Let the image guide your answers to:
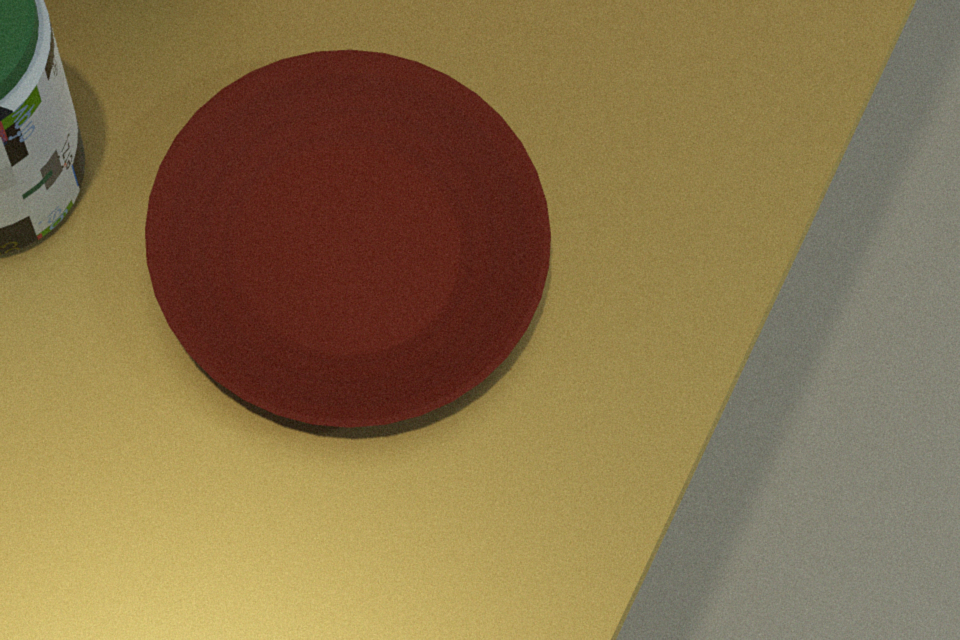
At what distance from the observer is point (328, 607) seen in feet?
2.506

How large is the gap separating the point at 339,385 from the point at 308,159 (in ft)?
0.339

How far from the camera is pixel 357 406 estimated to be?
772mm

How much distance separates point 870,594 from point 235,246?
106.8cm

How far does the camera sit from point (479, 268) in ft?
2.646

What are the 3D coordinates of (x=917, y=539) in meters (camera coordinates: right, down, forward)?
(0.395, 0.198, 1.753)

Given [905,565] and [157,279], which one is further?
[905,565]

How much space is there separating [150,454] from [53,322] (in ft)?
0.227

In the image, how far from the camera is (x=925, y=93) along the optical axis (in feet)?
6.238

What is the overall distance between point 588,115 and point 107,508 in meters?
0.264

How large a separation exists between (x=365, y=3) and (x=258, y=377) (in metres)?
0.183

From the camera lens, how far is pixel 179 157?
79.7cm

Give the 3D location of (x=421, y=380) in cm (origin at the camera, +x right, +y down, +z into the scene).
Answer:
(-2.4, 2.4, 78.1)

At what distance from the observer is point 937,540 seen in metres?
1.755

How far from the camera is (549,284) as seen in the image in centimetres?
81.5

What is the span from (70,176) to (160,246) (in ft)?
0.151

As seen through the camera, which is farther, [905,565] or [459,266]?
[905,565]

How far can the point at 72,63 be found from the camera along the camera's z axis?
32.69 inches

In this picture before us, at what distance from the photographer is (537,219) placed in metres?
0.801

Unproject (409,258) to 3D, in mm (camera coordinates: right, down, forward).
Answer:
(-29, -26, 810)
